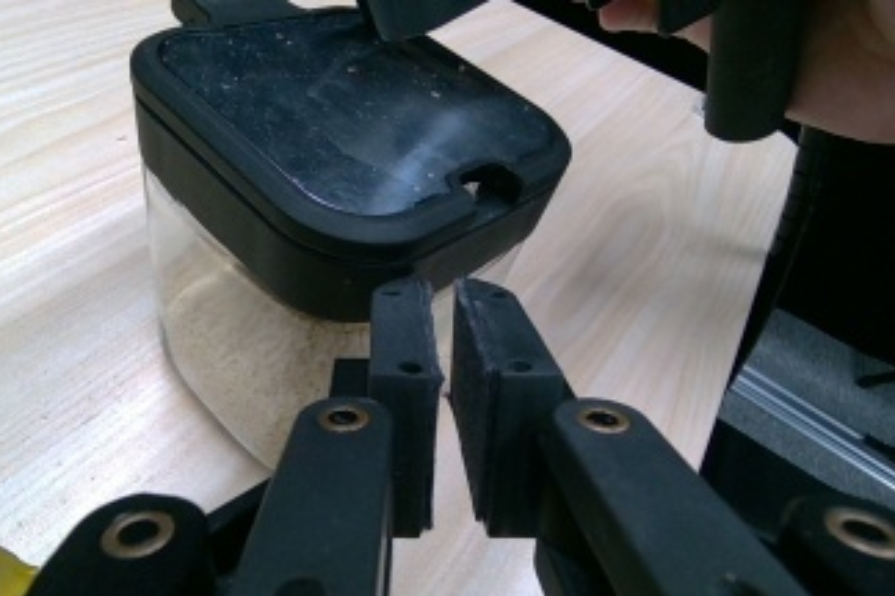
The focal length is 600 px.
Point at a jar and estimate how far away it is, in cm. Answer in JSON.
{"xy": [354, 169], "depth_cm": 11.1}
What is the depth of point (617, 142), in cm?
33.1
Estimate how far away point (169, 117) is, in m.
0.113
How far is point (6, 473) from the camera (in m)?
0.143
